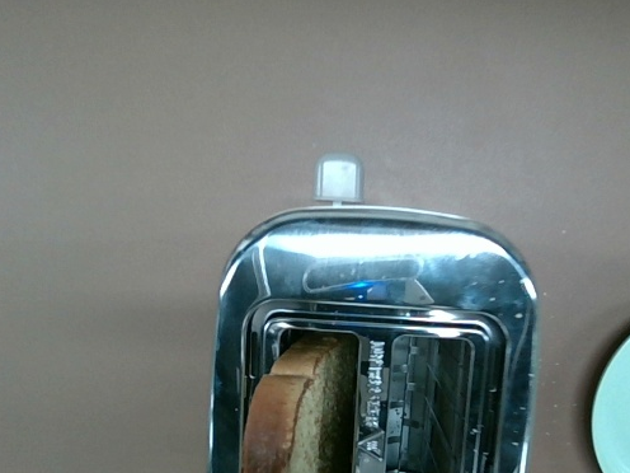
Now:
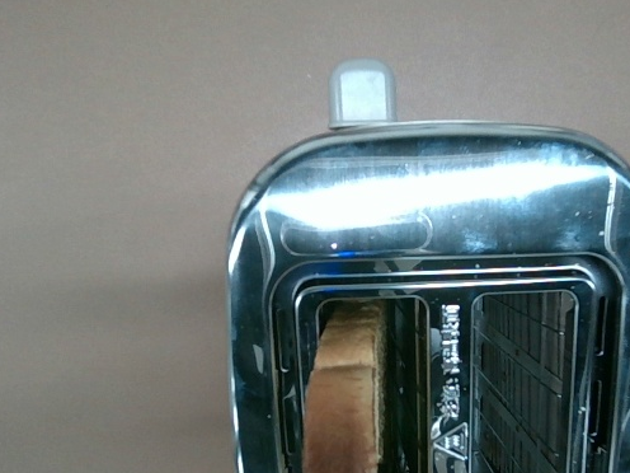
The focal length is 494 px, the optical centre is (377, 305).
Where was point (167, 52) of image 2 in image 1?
[201, 117]
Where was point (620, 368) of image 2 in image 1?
[503, 401]
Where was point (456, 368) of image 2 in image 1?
[378, 388]
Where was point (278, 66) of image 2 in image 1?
[290, 135]
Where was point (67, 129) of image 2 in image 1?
[114, 169]
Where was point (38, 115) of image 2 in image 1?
[93, 156]
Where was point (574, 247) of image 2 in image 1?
[471, 307]
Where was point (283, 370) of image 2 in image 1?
[252, 377]
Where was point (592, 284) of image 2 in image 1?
[485, 336]
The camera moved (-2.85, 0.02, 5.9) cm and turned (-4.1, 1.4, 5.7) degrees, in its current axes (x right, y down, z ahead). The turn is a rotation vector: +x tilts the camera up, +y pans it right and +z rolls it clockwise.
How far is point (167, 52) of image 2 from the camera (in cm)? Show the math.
In image 1: (201, 117)
Lens distortion: small
Without the rotation = (201, 117) rotated by (4.1, -1.4, -5.7) degrees = (161, 93)
Shift in y = 93 - 52 = 41 px
Pixels from centre = 93 - 305 = -212 px
Depth = (focal length * move down - pixels from centre * move ahead) / shift = (494 * 0.02 - (-212) * 5.9) / 41 = (9.88 - (-1250.8)) / 41 = 1260.68 / 41 = 30.7 cm
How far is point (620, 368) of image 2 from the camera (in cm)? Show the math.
In image 1: (503, 401)
Lens distortion: small
Without the rotation = (503, 401) rotated by (4.1, -1.4, -5.7) degrees = (496, 352)
Shift in x = 496 - 620 = -124 px
Pixels from centre = 496 - 377 = 119 px
Depth = (focal length * move right - pixels from centre * move ahead) / shift = (494 * (-2.85) - 119 * 5.9) / (-124) = (-1407.9 - 702.1) / (-124) = -2110 / (-124) = 17.0 cm
